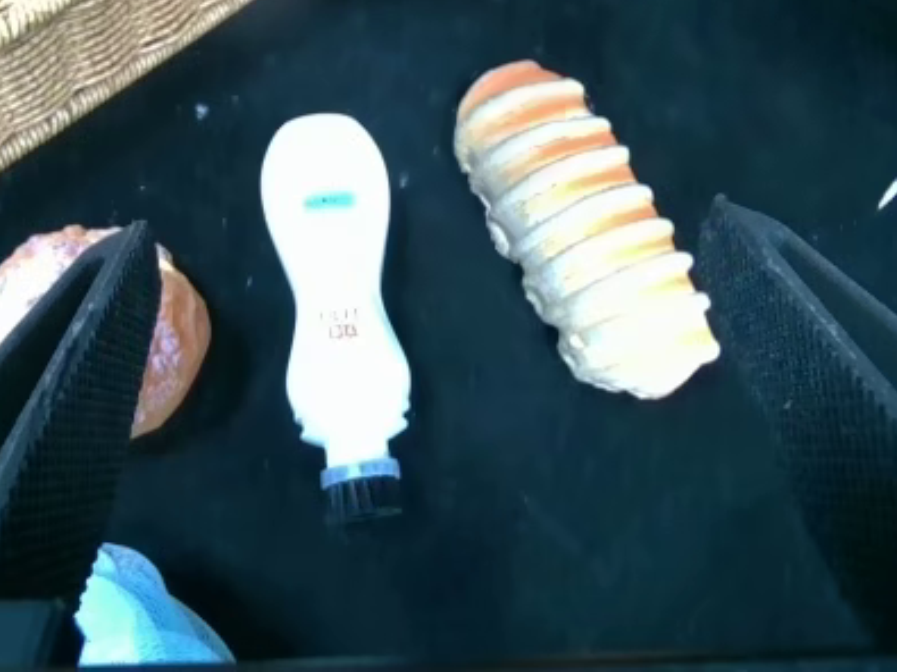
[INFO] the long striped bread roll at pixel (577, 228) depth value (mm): 274
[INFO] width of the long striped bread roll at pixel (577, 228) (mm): 57
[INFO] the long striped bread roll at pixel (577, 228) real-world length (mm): 145
